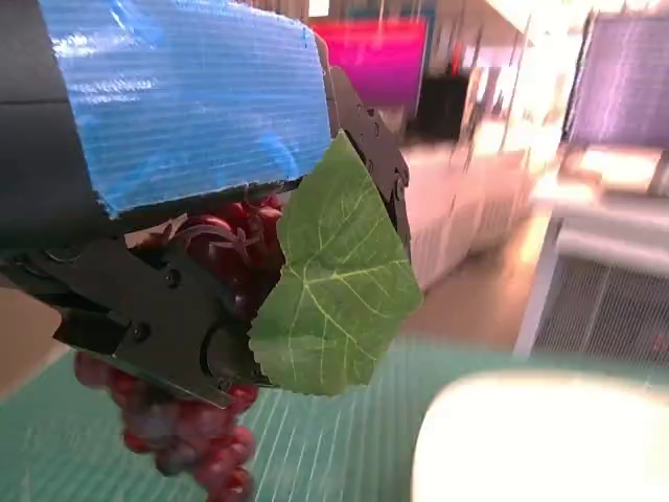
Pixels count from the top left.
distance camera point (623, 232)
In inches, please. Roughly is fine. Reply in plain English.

That's 50in.

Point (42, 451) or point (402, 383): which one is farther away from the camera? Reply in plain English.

My answer is point (402, 383).

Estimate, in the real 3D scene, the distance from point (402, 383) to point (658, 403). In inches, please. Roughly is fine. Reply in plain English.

7in or so.

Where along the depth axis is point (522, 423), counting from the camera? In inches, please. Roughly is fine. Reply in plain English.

Estimated at 10in.

